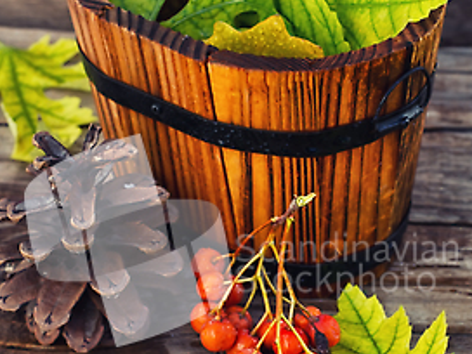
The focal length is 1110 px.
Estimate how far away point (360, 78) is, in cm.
36.6
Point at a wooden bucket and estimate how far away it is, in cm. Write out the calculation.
Location: (271, 101)
Edges: (77, 35), (410, 188)
Size in pixels = √((410 − 77)² + (188 − 35)²) = 366 px
Actual size ≈ 12.9 cm
Distance from the camera = focal length × actual size / size in pixels = 1110 × 12.9 / 366 = 39.1 cm
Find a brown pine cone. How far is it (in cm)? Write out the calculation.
Location: (73, 242)
Edges: (68, 344), (99, 127)
Size in pixels = √((99 − 68)² + (344 − 127)²) = 219 px
Actual size ≈ 7.8 cm
Distance from the camera = focal length × actual size / size in pixels = 1110 × 7.8 / 219 = 39.5 cm
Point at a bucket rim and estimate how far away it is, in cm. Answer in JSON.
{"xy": [207, 52], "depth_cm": 37.2}
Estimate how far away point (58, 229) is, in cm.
39.3
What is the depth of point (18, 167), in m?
0.495
